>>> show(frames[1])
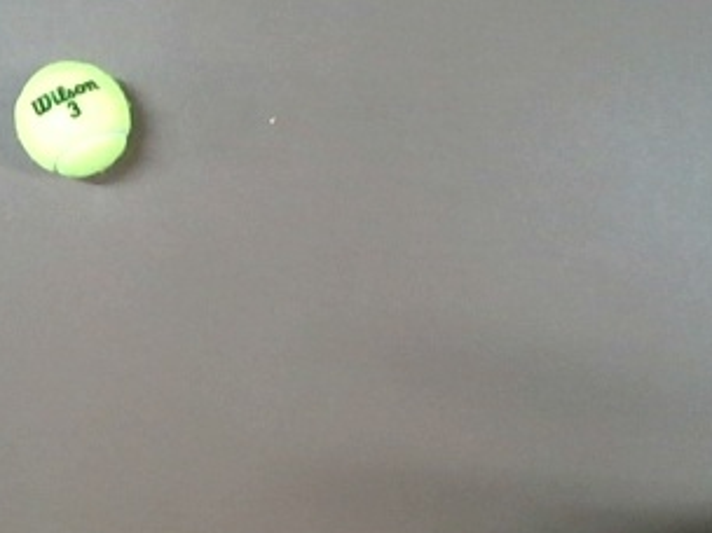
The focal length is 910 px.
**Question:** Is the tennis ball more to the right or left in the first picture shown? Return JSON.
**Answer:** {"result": "left"}

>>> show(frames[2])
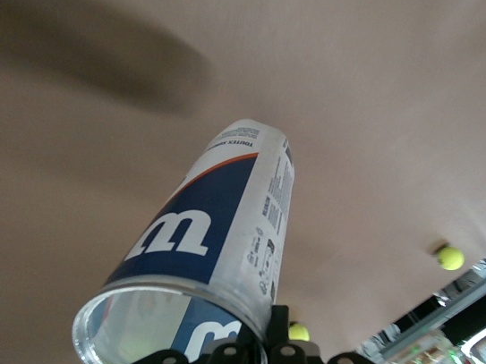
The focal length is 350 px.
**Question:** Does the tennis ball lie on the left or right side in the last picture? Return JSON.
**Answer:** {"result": "right"}

